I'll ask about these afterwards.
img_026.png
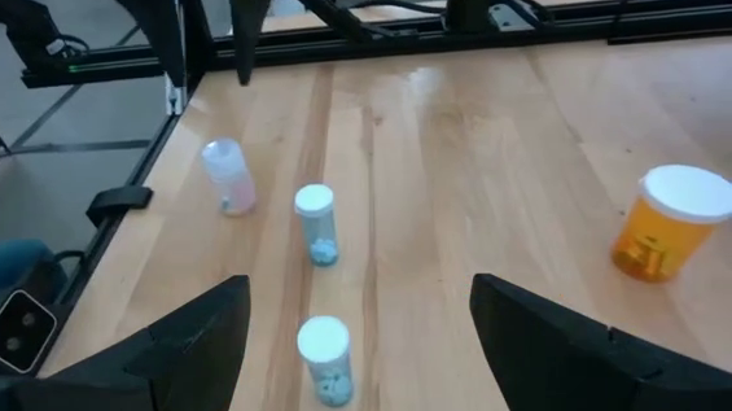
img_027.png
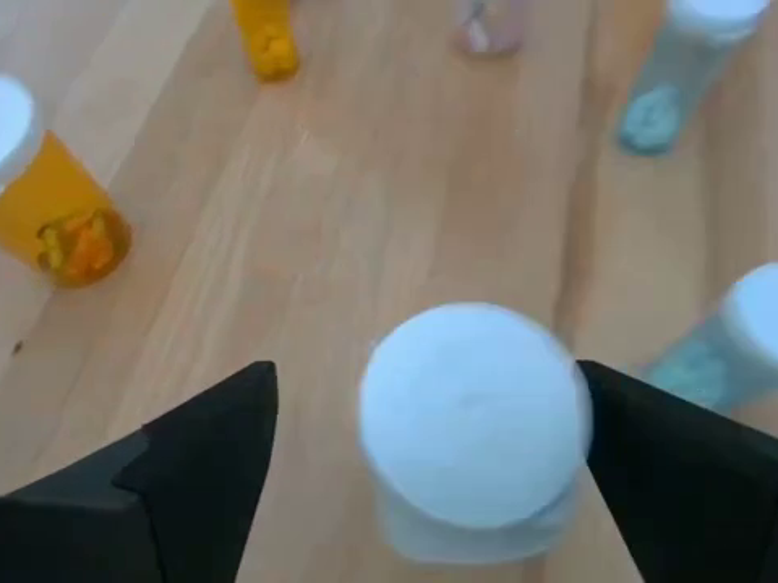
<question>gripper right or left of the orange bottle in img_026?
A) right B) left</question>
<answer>B) left</answer>
